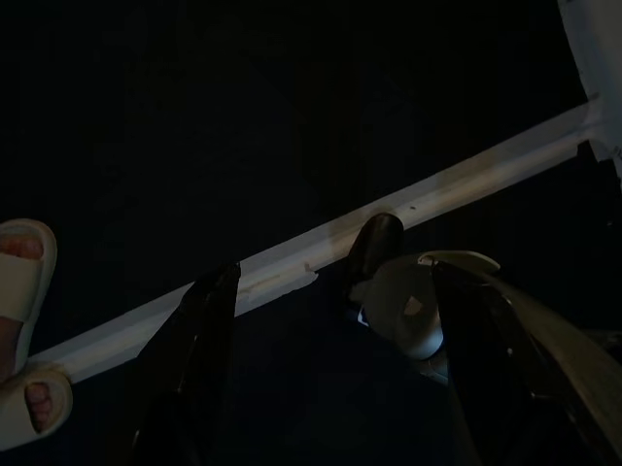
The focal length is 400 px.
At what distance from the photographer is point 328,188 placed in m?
0.615

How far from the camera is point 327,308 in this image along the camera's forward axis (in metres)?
0.615

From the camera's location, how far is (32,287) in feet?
1.934

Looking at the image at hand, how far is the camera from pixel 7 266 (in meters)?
0.577

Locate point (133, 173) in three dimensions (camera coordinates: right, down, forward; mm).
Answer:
(-278, -91, 605)

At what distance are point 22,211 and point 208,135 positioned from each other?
30.7cm

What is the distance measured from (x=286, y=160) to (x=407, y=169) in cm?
19.1

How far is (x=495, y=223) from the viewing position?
0.613 metres

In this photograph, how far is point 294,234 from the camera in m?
0.620

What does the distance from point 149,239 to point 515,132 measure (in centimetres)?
59.8

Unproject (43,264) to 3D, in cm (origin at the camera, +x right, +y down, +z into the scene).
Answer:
(-41.4, 5.0, 59.8)

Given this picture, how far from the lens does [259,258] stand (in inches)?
24.42

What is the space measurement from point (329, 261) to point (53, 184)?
0.440 m

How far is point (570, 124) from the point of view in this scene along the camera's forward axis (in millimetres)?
608

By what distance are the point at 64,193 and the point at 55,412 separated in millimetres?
344

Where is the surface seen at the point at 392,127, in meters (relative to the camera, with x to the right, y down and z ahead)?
(0.120, -0.161, 0.609)

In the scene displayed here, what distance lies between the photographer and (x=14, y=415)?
0.601 meters

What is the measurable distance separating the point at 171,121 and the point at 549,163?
23.07 inches
